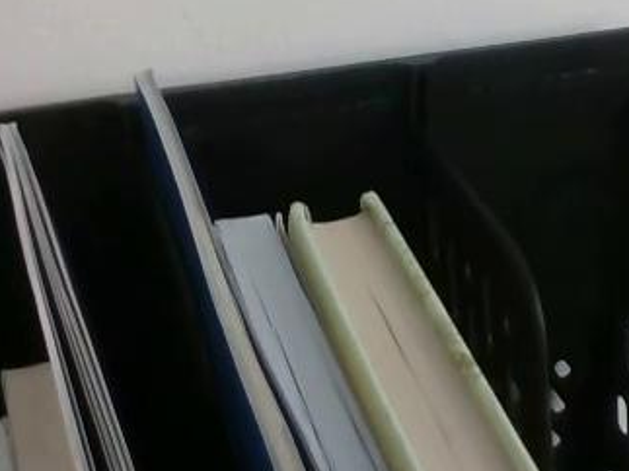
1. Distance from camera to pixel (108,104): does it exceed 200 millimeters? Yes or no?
Yes.
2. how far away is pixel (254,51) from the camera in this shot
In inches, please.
Around 14.3 inches.
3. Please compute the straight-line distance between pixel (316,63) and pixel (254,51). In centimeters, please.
Around 2.0 centimeters.
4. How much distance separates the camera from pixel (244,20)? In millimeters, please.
Around 358 millimeters.
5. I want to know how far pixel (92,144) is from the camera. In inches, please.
Around 14.3 inches.
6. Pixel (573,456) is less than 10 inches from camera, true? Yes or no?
No.
